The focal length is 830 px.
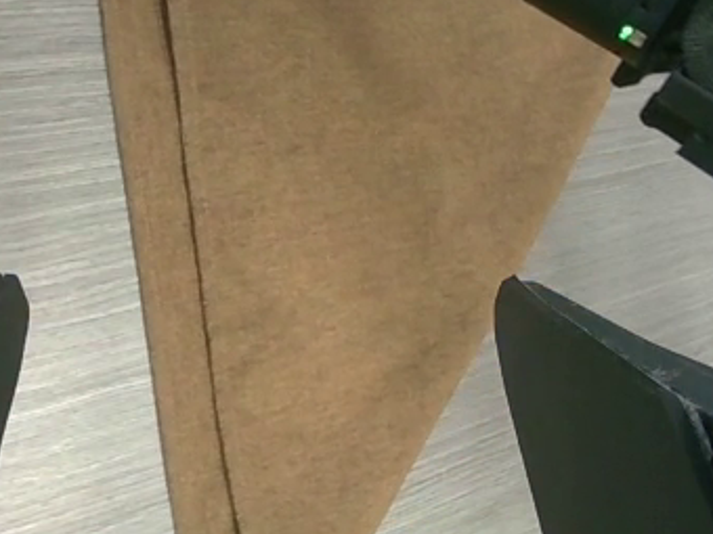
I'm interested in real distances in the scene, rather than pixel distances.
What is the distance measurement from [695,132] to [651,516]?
0.690ft

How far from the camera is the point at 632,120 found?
56.0cm

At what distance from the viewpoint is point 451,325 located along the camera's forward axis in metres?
0.491

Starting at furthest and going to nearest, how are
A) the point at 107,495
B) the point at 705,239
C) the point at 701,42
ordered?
the point at 705,239, the point at 107,495, the point at 701,42

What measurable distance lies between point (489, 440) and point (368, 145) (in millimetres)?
197

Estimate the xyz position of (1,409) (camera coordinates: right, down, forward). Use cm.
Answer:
(-5.9, 2.4, 13.4)

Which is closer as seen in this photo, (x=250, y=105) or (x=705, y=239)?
(x=250, y=105)

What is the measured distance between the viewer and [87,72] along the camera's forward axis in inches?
14.20

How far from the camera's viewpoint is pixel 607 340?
111 mm

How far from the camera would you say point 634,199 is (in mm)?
567

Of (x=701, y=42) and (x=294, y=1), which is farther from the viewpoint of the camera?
(x=294, y=1)

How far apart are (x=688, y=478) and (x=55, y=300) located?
325 mm

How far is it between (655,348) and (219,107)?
1.046 ft

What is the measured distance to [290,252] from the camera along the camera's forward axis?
0.428 m

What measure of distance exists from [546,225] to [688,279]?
14.4 cm

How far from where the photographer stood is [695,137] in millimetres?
279

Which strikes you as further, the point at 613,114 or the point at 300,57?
the point at 613,114

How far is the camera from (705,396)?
0.093 meters

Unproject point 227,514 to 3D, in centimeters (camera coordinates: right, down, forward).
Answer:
(-6.6, 12.4, 42.4)

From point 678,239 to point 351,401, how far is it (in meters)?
0.281

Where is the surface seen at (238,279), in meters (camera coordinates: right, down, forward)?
(-0.060, 0.006, 0.413)

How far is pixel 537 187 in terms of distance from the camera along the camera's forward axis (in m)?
0.518

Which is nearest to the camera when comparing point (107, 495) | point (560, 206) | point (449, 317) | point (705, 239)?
point (107, 495)
